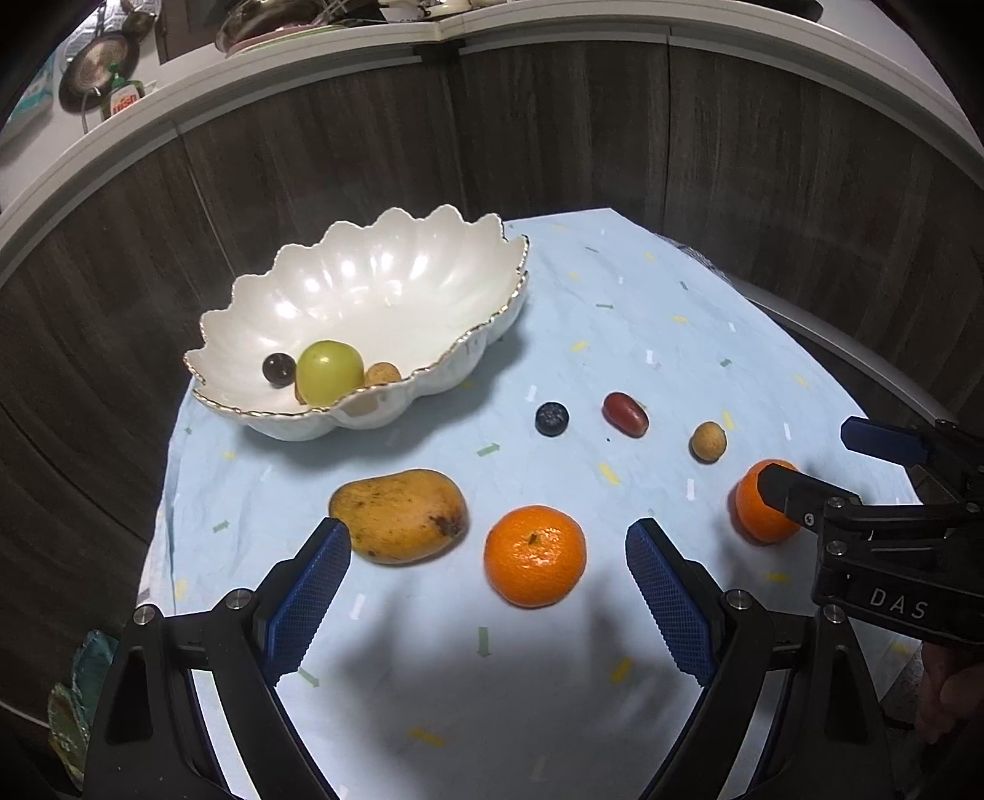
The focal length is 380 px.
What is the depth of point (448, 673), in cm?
14.5
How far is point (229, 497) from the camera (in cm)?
21.8
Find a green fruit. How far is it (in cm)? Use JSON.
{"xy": [328, 370], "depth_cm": 22.4}
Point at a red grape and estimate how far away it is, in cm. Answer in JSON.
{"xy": [625, 414], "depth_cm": 21.9}
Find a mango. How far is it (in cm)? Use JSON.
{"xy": [400, 514], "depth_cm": 16.9}
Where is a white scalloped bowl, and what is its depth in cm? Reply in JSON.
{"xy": [382, 277], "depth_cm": 35.6}
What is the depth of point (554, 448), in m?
0.223
